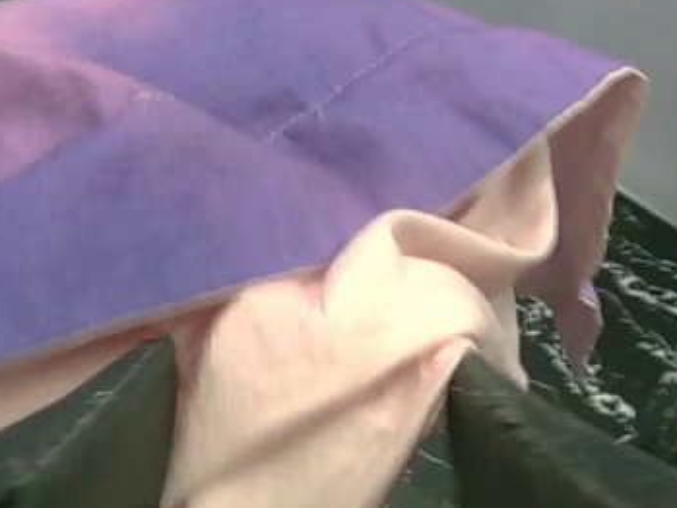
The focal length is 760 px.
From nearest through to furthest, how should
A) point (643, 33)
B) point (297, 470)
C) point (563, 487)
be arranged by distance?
point (563, 487), point (297, 470), point (643, 33)

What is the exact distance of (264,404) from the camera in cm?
12.9

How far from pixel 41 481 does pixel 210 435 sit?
0.178ft

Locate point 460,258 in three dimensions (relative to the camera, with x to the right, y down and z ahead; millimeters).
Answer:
(24, 1, 151)

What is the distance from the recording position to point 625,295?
33.09 inches

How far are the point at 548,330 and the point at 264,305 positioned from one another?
70.1 centimetres

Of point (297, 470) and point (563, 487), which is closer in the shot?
point (563, 487)

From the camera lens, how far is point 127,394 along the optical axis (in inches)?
4.35

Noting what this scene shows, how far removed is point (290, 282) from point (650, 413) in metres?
0.72

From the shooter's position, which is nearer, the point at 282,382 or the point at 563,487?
the point at 563,487

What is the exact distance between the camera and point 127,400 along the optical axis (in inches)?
4.32

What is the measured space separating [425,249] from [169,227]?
49 millimetres

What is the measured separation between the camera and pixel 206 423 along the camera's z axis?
13.2 centimetres

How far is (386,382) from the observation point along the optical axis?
130mm

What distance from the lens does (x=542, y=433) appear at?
3.73 inches

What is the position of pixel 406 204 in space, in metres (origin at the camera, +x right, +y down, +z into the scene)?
(0.013, -0.010, 0.153)

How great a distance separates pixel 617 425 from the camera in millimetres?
746
